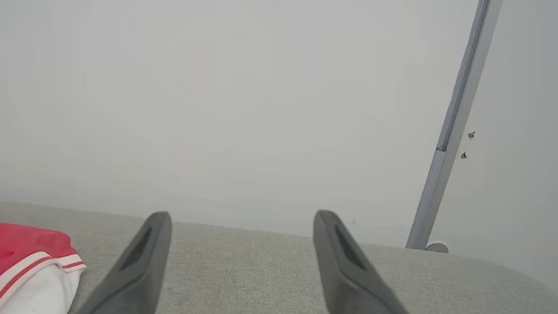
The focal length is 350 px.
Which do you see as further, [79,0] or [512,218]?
[512,218]

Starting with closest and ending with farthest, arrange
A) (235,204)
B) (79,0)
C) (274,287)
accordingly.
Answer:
(274,287) → (79,0) → (235,204)

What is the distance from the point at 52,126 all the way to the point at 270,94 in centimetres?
37.9

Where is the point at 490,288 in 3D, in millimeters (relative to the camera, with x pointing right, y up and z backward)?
(248, -155, -443)

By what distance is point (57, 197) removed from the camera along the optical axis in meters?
0.604

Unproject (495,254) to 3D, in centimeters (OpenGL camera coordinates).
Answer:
(41.6, -19.0, -73.1)

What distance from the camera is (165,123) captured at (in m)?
0.576

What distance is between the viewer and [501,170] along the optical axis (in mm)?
676

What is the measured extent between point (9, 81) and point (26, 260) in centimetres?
42.8

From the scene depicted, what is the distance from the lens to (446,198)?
686mm

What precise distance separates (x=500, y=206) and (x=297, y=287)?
1.676 ft

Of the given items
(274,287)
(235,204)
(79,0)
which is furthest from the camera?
(235,204)

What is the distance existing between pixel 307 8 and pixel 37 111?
47.6cm

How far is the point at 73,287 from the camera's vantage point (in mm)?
292

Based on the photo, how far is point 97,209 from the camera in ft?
2.023

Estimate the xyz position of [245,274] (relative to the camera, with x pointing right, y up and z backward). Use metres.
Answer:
(-0.036, -0.125, -0.372)

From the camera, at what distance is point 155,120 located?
1.878ft

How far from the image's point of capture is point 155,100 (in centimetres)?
56.2

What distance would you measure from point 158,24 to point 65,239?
35.5 cm

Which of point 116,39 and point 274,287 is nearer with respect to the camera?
point 274,287

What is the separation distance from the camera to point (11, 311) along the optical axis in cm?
23.4

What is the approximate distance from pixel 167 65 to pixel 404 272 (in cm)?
44.5

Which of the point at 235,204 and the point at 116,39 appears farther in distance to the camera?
the point at 235,204
